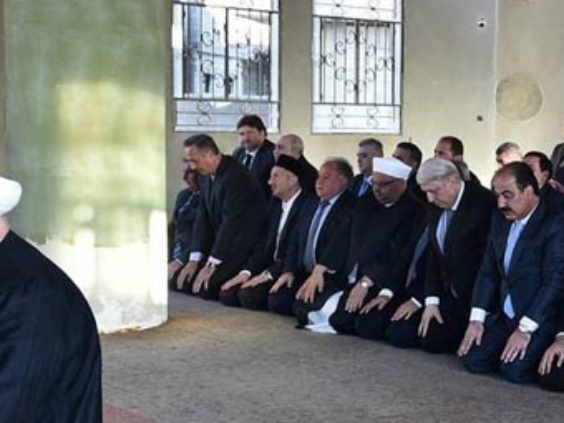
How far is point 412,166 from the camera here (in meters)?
9.40

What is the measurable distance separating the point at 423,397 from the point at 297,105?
26.4ft

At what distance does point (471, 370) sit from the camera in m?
6.44

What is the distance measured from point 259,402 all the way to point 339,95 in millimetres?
8678

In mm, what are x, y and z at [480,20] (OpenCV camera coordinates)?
(2396, -2313, 15376)

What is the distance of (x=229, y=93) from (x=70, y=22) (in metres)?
5.93

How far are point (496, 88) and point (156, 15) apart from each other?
9.39 metres

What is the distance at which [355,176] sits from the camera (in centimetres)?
876

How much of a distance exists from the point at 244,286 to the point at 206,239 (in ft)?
2.69

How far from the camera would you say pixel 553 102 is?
648 inches

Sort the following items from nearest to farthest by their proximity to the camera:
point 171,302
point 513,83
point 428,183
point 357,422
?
1. point 357,422
2. point 428,183
3. point 171,302
4. point 513,83

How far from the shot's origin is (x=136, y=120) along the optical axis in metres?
7.40

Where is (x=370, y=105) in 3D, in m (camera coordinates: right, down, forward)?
(1.01, -1.21, 14.53)

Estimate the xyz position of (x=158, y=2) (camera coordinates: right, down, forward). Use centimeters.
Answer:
(-70, -119, 748)

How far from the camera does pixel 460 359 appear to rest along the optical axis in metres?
6.67

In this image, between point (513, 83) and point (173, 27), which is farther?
point (513, 83)

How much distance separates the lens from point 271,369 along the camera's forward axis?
21.5 ft

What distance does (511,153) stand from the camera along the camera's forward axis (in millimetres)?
10253

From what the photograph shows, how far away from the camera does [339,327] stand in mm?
7541

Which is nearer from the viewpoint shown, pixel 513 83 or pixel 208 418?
pixel 208 418

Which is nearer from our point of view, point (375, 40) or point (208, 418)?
point (208, 418)

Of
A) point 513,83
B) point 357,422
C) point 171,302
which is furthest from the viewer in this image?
point 513,83

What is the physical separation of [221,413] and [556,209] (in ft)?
6.90
